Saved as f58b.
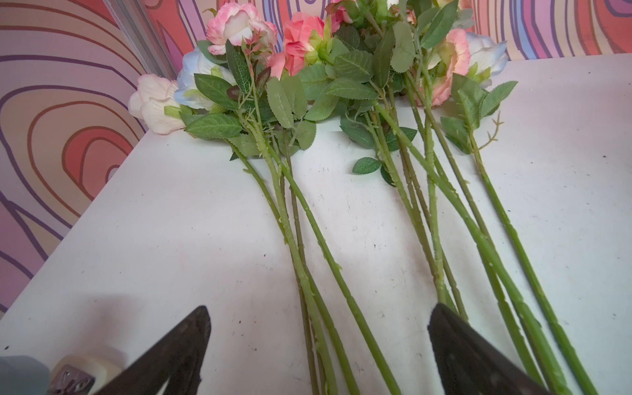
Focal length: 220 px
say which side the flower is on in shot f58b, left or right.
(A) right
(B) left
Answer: B
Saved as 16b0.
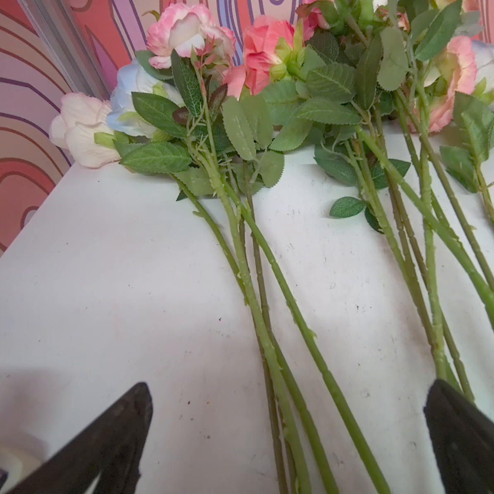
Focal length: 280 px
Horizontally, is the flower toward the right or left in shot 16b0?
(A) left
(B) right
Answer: A
